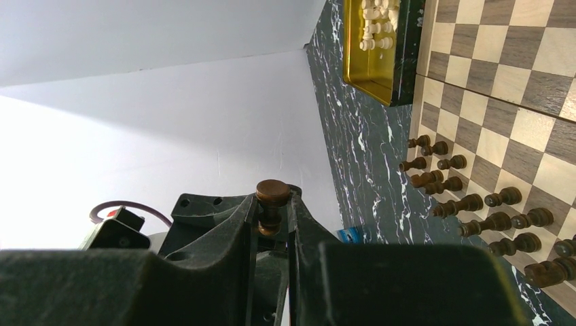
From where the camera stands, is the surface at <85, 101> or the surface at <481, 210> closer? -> The surface at <481, 210>.
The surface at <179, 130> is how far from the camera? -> 0.888 m.
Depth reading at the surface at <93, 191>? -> 0.837 m.
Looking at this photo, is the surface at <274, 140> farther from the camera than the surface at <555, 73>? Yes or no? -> Yes.
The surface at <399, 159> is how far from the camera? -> 0.489 m.
